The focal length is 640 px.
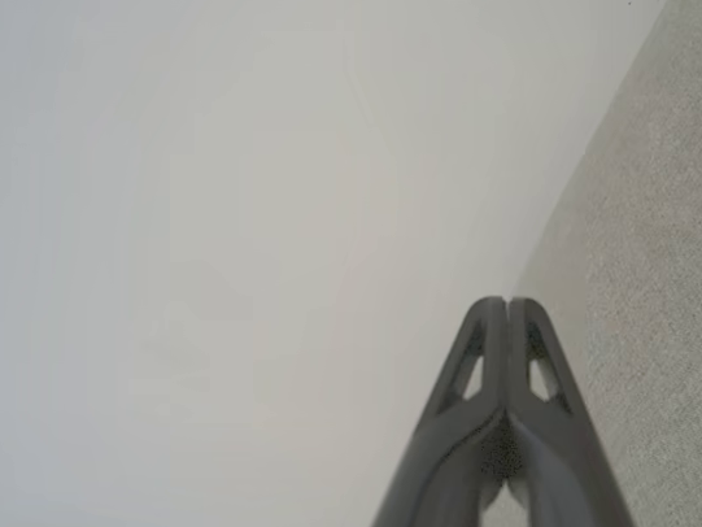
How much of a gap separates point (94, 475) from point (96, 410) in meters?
0.080

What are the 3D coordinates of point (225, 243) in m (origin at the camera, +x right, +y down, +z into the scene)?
(-0.110, -0.020, 0.622)

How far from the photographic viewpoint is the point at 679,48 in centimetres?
29.6

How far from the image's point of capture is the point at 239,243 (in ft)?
2.033

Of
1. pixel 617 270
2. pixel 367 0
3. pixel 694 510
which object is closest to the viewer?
pixel 694 510

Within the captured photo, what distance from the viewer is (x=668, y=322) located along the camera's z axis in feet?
0.809

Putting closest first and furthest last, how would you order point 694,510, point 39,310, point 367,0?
point 694,510 < point 367,0 < point 39,310

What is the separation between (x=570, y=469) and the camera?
0.070m

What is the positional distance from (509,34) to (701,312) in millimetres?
395

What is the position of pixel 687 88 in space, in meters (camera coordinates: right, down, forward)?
(0.161, -0.084, 0.279)

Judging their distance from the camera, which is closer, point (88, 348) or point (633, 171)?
point (633, 171)

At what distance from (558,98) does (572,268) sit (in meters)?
0.283

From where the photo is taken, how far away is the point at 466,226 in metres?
0.644

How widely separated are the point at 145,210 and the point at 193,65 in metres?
0.139

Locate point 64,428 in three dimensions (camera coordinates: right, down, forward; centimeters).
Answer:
(-29.0, 16.9, 75.9)

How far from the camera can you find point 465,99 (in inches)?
23.08

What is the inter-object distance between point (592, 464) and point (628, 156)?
291mm

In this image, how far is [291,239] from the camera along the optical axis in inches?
24.09

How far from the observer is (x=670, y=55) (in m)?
0.303

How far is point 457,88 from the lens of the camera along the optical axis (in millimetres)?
580

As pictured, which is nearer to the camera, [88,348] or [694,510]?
[694,510]

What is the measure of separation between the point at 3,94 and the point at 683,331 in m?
0.596

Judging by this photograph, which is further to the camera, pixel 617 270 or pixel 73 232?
pixel 73 232
